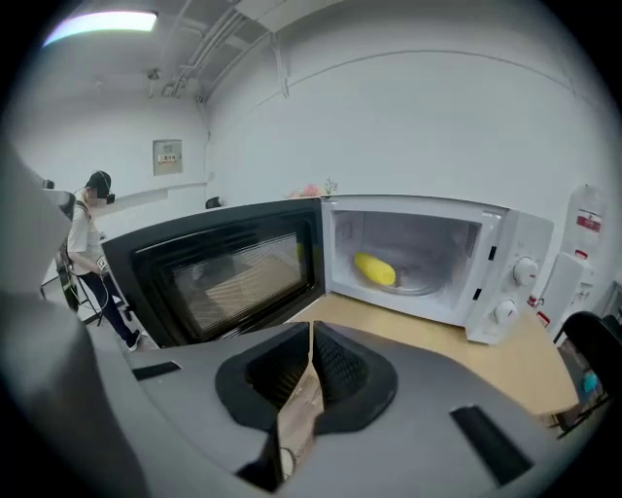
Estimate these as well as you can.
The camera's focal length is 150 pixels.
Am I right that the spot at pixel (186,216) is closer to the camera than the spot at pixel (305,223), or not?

yes

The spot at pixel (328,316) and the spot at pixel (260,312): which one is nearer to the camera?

The spot at pixel (260,312) is nearer.

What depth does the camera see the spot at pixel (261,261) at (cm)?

Roughly 23.7 cm.

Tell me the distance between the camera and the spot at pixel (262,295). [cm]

I'd say 25.1 cm.

